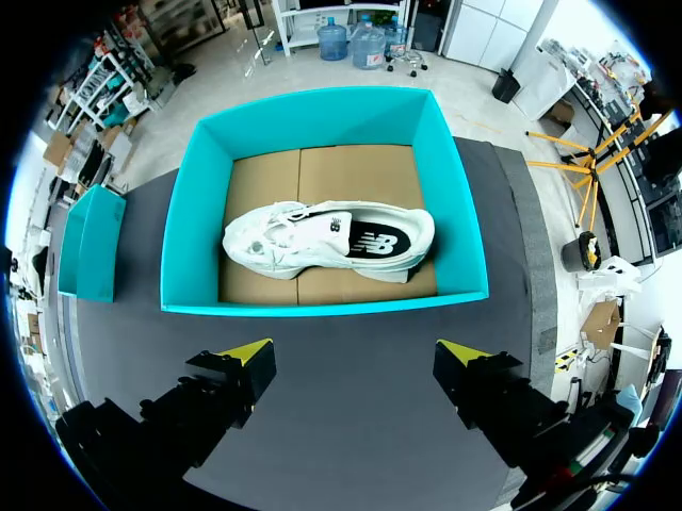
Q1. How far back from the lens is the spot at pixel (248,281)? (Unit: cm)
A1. About 33.2 centimeters.

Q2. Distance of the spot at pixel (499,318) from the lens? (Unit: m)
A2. About 0.325 meters.

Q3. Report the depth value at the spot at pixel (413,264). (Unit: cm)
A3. The depth is 26.6 centimeters.

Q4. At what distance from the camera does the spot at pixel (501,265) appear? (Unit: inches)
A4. About 13.4 inches from the camera.

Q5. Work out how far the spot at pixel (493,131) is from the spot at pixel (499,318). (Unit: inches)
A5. About 69.0 inches apart.

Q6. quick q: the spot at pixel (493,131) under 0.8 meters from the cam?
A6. No.

